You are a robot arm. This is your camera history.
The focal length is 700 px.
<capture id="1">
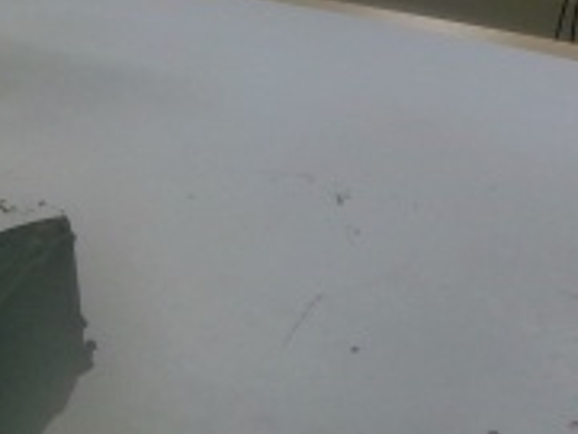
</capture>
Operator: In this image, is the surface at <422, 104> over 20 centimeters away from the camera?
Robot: yes
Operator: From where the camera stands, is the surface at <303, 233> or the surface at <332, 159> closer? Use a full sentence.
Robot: Depth-wise, of the surface at <303, 233> and the surface at <332, 159>, the nearer is the surface at <303, 233>.
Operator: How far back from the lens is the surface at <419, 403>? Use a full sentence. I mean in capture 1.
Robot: The distance from the camera to the surface at <419, 403> is 18.7 centimeters.
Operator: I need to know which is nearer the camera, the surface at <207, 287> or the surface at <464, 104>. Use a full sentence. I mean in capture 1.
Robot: Between the surface at <207, 287> and the surface at <464, 104>, the one that comes first in depth is the surface at <207, 287>.
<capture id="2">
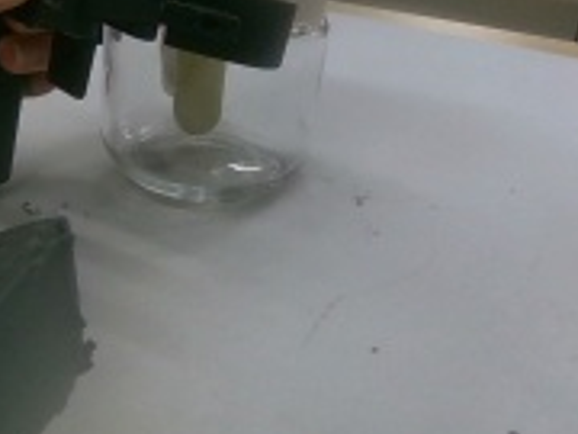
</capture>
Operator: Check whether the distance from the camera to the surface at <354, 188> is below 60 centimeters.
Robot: yes
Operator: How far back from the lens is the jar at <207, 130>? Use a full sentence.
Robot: The jar at <207, 130> appears at a camera distance of 25.7 centimeters.
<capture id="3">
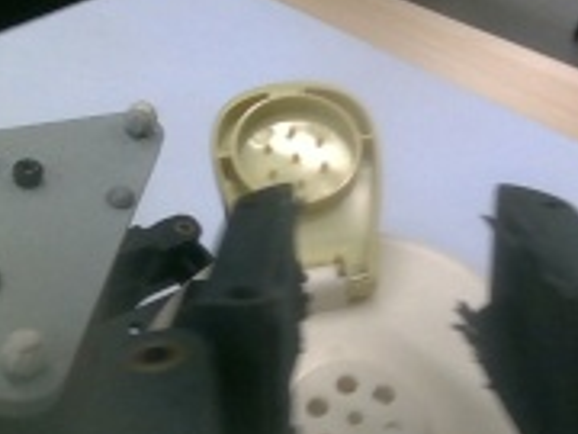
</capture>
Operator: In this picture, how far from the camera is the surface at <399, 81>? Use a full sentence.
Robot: From the viewpoint of this photo, the surface at <399, 81> is 40.5 centimeters away.
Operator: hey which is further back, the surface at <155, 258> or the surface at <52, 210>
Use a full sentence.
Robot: Seen from the camera, of the surface at <155, 258> and the surface at <52, 210> the further one is the surface at <155, 258>.
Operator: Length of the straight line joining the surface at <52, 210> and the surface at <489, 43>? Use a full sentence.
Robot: The actual distance between the surface at <52, 210> and the surface at <489, 43> is close to 43.1 centimeters.
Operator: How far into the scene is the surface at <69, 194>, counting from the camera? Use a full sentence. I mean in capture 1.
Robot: Relative to the camera, the surface at <69, 194> sits at a depth of 28.6 centimeters.
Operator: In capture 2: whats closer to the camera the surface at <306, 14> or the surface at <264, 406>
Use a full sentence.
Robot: Between the surface at <264, 406> and the surface at <306, 14>, the nearer to the camera turns out to be the surface at <264, 406>.
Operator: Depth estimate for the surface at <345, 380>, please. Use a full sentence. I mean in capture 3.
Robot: The range from the camera to the surface at <345, 380> is 11.8 centimeters.
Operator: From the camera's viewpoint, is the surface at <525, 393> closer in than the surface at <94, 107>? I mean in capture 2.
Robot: yes
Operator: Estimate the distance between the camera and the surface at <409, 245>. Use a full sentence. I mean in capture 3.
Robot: The picture puts the surface at <409, 245> at a depth of 14.0 centimeters.
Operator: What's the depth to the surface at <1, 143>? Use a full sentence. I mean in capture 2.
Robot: Seen from the camera, the surface at <1, 143> lies at a depth of 27.3 centimeters.
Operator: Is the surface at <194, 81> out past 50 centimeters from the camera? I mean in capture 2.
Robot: no
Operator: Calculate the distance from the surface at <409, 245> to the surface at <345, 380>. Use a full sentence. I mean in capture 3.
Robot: The Euclidean distance from the surface at <409, 245> to the surface at <345, 380> measures 3.4 centimeters.
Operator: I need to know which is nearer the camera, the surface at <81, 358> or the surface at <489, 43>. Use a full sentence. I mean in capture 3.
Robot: Between the surface at <81, 358> and the surface at <489, 43>, the one that comes first in depth is the surface at <81, 358>.
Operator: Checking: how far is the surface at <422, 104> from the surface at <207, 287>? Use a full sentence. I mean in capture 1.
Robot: The segment joining the surface at <422, 104> and the surface at <207, 287> has a length of 17.9 centimeters.
